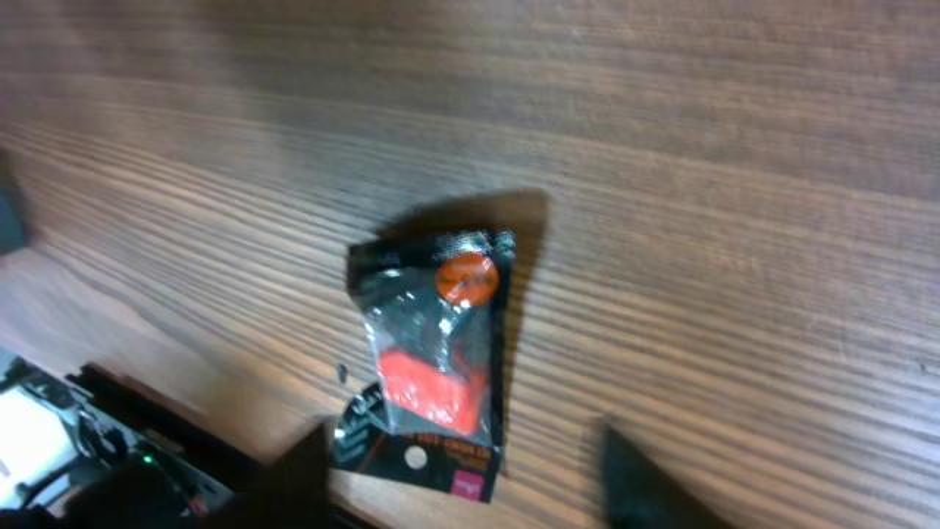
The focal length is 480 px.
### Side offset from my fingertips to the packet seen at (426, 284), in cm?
Left 1.4 centimetres.

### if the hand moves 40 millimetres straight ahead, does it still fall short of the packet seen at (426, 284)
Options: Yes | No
Yes

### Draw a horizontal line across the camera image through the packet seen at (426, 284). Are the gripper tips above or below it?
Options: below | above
below

